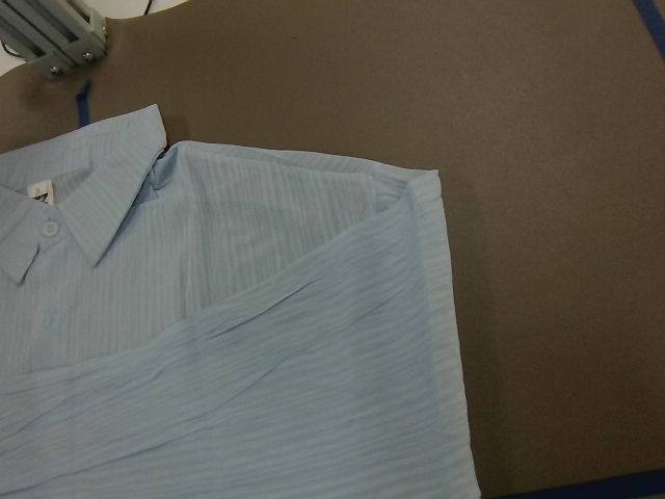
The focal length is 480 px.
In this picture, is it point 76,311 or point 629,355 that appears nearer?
point 629,355

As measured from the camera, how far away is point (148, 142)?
0.35m

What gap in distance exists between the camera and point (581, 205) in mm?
262

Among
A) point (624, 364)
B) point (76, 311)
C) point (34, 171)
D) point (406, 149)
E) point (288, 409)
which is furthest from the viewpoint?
point (34, 171)

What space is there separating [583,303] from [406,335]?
0.301ft

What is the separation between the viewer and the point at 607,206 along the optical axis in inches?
10.15

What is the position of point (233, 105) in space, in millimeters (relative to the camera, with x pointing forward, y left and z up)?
(353, 74, 105)

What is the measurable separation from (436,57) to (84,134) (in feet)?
0.91

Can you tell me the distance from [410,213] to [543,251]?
0.07 m

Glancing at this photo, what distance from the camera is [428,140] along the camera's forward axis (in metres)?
0.30

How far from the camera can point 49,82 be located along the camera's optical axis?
41.4 centimetres

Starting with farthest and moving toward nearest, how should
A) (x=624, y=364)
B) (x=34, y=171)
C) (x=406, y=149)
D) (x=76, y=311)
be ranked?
(x=34, y=171), (x=76, y=311), (x=406, y=149), (x=624, y=364)

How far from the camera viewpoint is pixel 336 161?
1.027 feet

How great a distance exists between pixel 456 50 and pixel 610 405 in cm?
22.8

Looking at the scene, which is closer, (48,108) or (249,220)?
(249,220)

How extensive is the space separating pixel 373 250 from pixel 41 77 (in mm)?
345

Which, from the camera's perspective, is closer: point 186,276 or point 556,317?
point 556,317

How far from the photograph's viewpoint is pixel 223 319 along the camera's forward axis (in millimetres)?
299

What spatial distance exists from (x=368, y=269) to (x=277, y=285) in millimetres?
58

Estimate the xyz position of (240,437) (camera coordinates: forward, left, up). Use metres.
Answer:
(0.274, 0.053, -0.108)

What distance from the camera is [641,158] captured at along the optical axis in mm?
261

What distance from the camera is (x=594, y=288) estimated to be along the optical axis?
248 mm

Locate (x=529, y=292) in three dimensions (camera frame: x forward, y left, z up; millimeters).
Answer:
(256, -104, -24)
